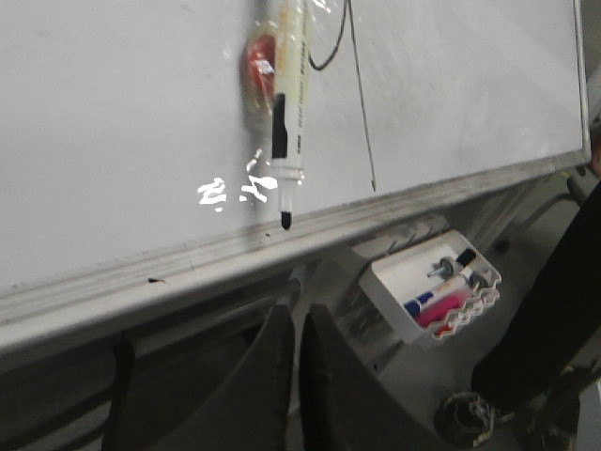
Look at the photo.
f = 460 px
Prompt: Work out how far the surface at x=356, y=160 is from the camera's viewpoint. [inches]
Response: 11.0 in

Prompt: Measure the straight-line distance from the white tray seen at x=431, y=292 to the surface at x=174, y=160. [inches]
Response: 16.2 in

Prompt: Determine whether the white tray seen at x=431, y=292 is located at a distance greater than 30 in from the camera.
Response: no

